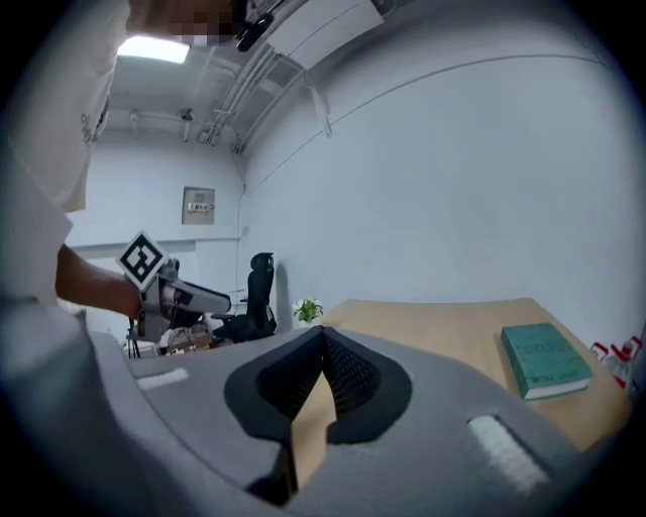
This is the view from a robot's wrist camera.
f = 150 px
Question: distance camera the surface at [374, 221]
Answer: 0.864 m, roughly.

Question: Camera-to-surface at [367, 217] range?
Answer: Depth: 0.892 m.

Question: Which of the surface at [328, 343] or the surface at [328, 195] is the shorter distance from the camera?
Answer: The surface at [328, 343] sits closer.

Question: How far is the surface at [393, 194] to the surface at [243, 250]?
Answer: Best guess: 2.082 m.

